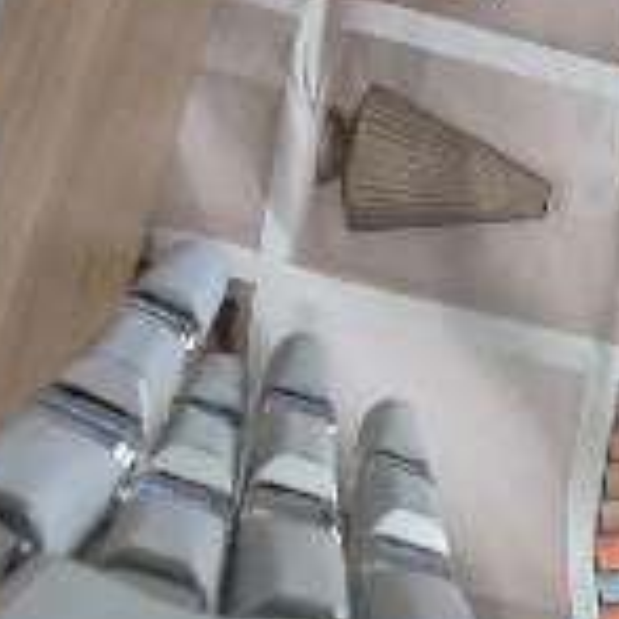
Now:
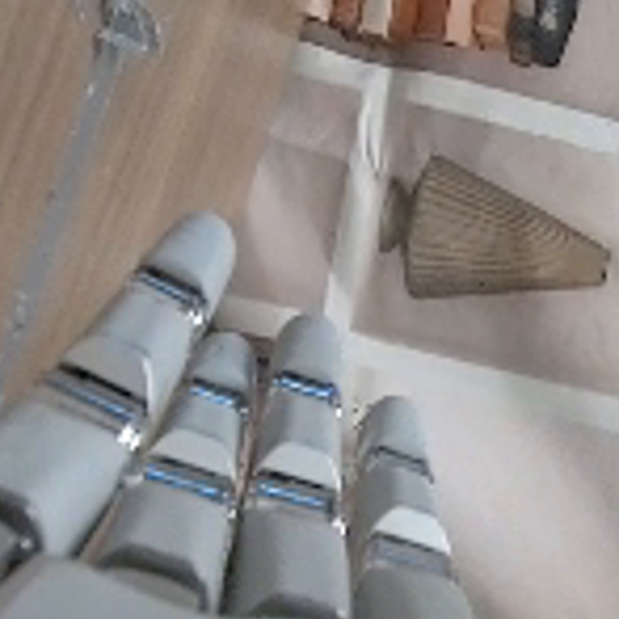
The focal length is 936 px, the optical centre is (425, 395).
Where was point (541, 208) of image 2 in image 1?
[483, 140]
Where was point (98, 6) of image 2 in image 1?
out of view
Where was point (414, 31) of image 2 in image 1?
out of view
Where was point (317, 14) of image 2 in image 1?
out of view
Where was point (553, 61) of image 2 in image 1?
out of view
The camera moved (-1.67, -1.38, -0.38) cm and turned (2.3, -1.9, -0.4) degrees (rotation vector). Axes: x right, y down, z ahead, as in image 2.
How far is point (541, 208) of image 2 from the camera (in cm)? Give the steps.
Match in image 1: (483, 140)
Lens distortion: small, but non-square pixels can throw off triangulation
Depth: about 55.3 cm
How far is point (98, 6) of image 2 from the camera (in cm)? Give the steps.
Match in image 1: out of view, so can't triangulate
Depth: about 25.1 cm
